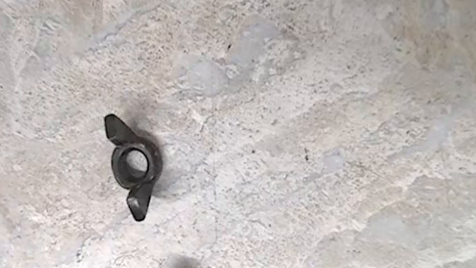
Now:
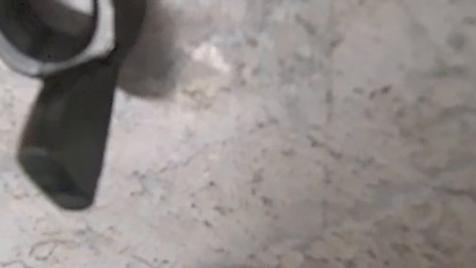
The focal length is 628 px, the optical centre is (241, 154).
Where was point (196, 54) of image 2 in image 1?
[176, 182]
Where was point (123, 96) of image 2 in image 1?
[154, 198]
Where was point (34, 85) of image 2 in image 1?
[124, 196]
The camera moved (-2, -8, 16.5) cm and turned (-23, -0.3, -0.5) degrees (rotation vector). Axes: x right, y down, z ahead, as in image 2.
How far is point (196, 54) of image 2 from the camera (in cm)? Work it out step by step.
In image 1: (176, 182)
Lens distortion: small, but non-square pixels can throw off triangulation
Depth: about 7.7 cm
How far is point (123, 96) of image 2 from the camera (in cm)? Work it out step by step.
In image 1: (154, 198)
Lens distortion: small
With the camera's turn undone = (154, 198) rotated by (23, 0.3, 0.5) degrees = (153, -63)
Disparity in y = -63 - 96 = -159 px
Pixels from centre = -63 - 154 = -217 px
Depth = (focal length * move down - pixels from centre * move ahead) / disparity = (628 * (-8) - (-217) * 16.5) / (-159) = (-5024 - (-3580.5)) / (-159) = -1443.5 / (-159) = 9.1 cm
